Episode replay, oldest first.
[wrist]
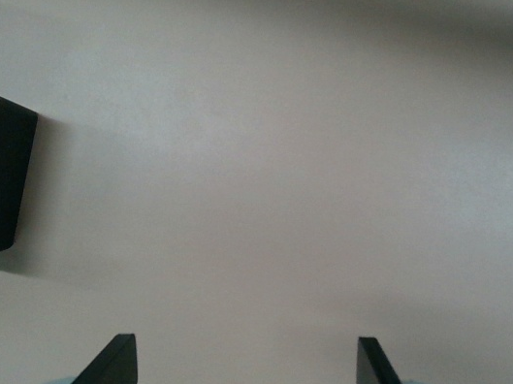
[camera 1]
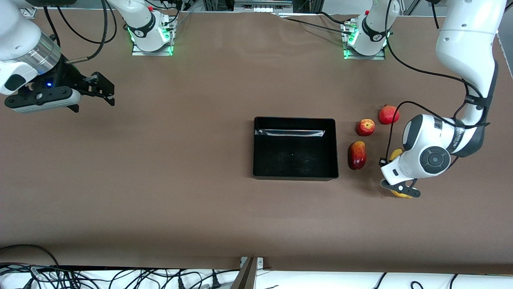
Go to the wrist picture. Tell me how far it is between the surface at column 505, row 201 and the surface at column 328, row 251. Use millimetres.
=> 284
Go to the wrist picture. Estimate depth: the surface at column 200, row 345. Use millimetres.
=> 588
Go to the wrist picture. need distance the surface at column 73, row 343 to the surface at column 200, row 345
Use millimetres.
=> 204
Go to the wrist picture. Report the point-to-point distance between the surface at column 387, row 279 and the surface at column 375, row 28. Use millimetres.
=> 385
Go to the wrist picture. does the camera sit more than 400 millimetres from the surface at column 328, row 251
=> yes
